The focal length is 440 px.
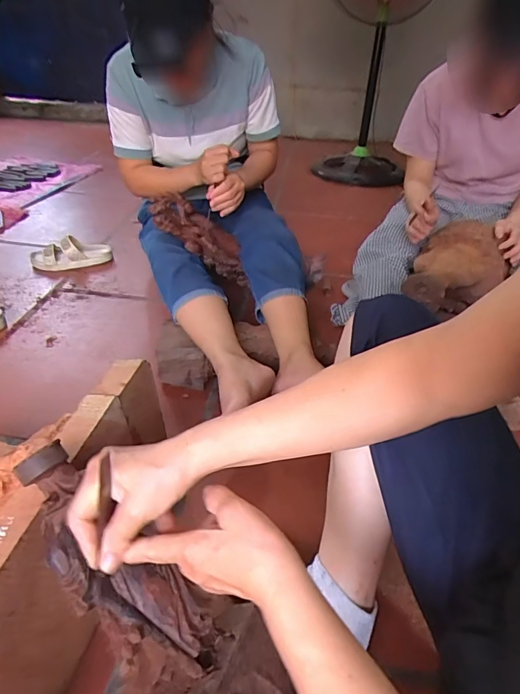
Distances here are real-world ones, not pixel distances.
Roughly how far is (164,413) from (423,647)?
540 mm

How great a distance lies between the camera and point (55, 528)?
38.8 cm

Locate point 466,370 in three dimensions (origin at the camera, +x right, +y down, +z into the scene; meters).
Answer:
(0.148, 0.017, 0.317)

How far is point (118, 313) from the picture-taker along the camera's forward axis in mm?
1138

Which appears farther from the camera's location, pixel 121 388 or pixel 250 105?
pixel 250 105

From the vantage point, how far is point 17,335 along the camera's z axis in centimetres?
102.8

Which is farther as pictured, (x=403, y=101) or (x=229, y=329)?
(x=403, y=101)

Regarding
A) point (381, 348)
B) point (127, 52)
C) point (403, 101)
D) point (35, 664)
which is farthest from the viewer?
point (403, 101)

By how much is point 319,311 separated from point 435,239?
34.0cm

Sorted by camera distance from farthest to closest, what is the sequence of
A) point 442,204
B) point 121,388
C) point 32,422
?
point 442,204, point 32,422, point 121,388

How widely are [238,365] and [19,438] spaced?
0.412m

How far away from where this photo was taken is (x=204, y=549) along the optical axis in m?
0.328

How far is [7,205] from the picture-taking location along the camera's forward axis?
65.67 inches

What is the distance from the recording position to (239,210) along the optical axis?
102.9cm

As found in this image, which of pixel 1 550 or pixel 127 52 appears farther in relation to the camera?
pixel 127 52

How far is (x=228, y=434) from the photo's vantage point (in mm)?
357

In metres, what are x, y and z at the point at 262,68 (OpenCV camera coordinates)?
(0.005, -0.645, 1.021)

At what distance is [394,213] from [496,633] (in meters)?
1.147

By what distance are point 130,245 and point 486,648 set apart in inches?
54.48

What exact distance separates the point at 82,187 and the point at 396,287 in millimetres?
1447

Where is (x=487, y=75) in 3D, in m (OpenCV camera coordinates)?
(0.570, -0.681, 1.104)

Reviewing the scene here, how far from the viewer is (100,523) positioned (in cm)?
35.3

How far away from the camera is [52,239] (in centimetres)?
145.5
